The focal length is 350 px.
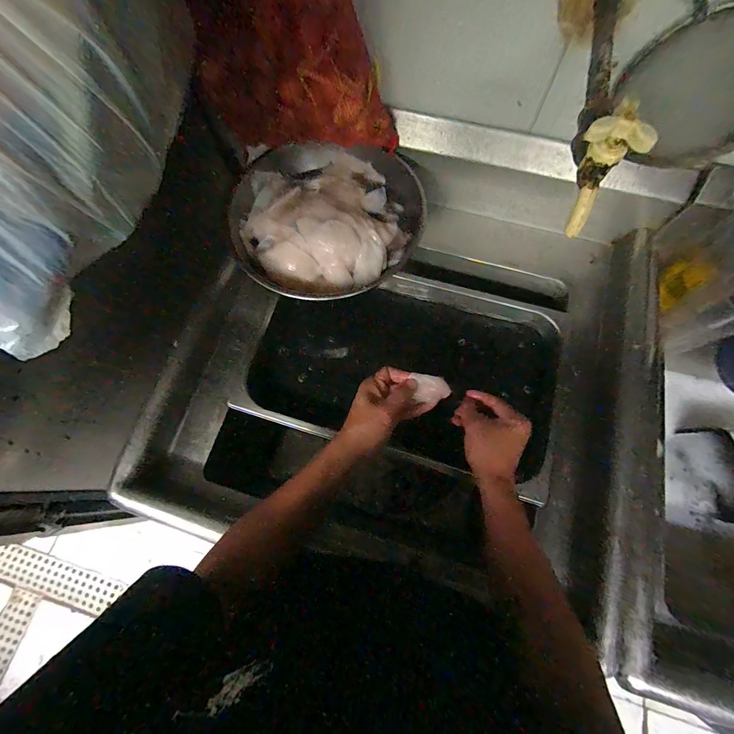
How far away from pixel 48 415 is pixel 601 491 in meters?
0.760

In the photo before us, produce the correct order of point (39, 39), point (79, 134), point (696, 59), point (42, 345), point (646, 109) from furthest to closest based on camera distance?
point (646, 109), point (696, 59), point (42, 345), point (79, 134), point (39, 39)

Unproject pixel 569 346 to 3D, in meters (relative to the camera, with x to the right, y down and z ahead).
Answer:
(0.342, -0.034, 0.593)

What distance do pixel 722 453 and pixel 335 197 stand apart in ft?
2.985

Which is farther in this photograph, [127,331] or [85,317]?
[127,331]

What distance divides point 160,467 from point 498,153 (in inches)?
28.35

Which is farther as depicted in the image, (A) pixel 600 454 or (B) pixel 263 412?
(B) pixel 263 412

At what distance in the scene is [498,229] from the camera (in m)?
0.667

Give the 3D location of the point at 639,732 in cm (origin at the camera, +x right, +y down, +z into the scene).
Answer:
(82.5, 110.7, 106.4)

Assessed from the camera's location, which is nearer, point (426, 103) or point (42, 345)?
point (42, 345)

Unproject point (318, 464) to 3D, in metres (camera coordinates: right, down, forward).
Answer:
(-0.060, 0.121, 0.436)

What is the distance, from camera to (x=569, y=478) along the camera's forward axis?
519 millimetres

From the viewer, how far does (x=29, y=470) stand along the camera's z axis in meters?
0.471

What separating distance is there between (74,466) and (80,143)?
1.654ft

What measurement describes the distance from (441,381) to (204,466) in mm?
393

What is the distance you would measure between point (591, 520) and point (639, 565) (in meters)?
0.074

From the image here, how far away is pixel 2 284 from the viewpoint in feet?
0.682

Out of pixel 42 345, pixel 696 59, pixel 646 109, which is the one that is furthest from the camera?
pixel 646 109

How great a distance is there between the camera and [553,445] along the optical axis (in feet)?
1.791

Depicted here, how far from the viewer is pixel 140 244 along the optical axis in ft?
1.704

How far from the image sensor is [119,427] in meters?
0.580

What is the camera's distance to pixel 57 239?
0.706 ft

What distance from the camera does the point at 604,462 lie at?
1.626ft
